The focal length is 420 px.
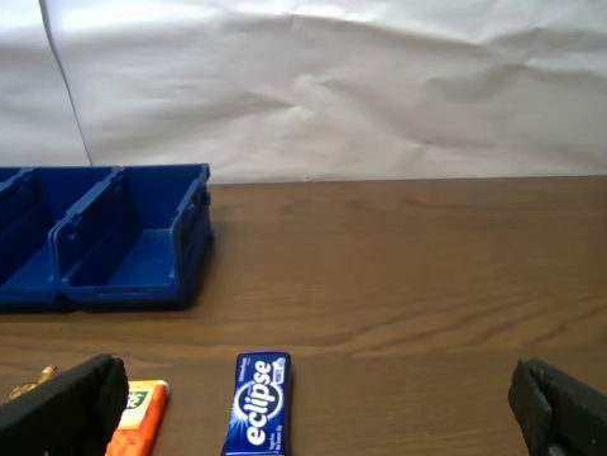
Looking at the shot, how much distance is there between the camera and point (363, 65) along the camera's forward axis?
52.8 cm

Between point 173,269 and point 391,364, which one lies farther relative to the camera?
point 173,269

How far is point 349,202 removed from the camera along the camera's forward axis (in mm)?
565

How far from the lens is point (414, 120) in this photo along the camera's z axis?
570mm

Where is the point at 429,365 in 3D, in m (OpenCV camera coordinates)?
(0.097, 0.106, 0.313)

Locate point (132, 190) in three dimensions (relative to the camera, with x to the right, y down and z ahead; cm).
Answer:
(-19.1, -4.2, 47.3)

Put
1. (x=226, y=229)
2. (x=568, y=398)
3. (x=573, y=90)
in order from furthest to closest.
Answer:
(x=573, y=90), (x=226, y=229), (x=568, y=398)

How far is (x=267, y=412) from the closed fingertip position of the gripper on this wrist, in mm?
180

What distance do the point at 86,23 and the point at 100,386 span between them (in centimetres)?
54.0

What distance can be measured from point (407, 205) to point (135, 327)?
0.361 m

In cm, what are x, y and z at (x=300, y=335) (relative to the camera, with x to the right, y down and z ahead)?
(-0.2, 8.9, 34.6)

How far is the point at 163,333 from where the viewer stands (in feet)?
1.154

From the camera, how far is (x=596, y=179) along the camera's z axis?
24.70 inches

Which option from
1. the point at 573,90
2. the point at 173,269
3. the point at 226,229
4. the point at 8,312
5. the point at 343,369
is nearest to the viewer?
the point at 343,369

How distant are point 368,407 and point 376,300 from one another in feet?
0.381

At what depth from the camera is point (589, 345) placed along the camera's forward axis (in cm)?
32.5

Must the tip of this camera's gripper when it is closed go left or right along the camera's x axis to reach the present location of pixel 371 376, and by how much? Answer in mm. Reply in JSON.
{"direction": "right", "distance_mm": 46}

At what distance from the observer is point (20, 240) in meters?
0.437

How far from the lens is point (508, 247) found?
1.505 feet

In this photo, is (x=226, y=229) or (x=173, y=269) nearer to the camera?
(x=173, y=269)

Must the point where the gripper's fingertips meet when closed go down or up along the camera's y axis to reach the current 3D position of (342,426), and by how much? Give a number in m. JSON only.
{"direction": "down", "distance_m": 0.099}

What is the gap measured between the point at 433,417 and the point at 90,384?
250 mm

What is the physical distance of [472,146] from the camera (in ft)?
1.959

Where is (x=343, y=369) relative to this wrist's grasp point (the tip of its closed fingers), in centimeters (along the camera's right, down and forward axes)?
(2.6, 7.6, 21.4)

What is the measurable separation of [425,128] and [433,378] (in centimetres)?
38.1

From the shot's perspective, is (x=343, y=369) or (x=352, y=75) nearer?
(x=343, y=369)

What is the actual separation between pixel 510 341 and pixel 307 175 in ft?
1.195
